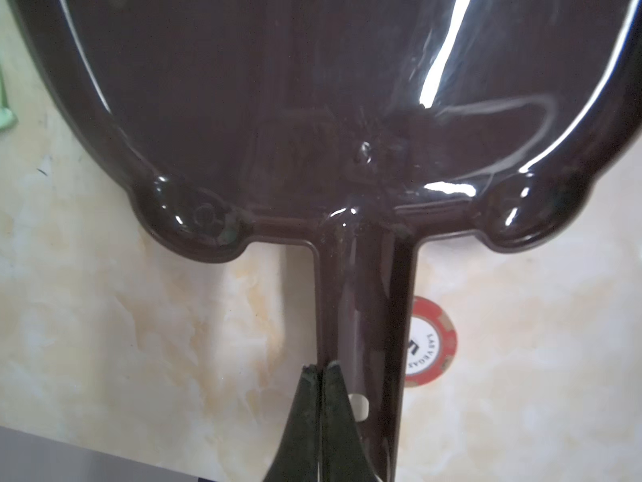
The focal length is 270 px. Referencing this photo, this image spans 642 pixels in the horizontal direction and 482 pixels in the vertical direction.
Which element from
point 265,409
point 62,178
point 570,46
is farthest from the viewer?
point 265,409

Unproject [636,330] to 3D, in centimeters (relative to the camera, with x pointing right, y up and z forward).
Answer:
(12.0, -3.2, 10.4)

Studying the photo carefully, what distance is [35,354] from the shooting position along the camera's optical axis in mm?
133

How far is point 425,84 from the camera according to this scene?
8.0 cm

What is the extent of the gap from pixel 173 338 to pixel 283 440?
82 millimetres

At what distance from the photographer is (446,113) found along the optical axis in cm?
8.2

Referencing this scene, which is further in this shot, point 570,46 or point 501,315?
point 501,315

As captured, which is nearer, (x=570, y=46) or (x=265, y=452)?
(x=570, y=46)

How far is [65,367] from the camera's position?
134 millimetres

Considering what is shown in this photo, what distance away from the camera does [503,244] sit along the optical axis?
0.09 meters

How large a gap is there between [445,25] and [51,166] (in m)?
0.15

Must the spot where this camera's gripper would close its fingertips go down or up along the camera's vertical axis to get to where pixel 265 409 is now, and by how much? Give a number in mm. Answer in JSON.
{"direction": "down", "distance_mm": 28}

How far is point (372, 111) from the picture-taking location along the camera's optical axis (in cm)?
8.3

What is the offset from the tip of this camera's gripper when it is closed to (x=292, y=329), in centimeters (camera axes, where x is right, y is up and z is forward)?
(-1.0, 1.2, 2.0)

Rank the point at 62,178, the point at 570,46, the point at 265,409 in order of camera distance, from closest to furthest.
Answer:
the point at 570,46
the point at 62,178
the point at 265,409

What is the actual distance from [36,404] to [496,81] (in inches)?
9.73

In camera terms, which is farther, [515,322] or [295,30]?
[515,322]

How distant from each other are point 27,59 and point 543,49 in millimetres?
168

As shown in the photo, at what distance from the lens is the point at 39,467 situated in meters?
0.20

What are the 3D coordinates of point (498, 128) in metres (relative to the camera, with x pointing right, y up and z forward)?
(0.055, 0.032, 0.082)

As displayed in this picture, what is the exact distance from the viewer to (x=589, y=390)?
114 millimetres

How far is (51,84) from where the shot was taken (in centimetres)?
8.9

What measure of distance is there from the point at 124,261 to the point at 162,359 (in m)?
0.05

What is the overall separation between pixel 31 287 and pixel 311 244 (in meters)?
0.13

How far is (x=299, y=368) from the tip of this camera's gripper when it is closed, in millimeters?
28

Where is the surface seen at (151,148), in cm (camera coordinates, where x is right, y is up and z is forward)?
(-5.8, 3.0, 9.0)

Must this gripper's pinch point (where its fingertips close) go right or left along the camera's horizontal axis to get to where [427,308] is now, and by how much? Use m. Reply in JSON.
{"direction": "right", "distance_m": 0.044}
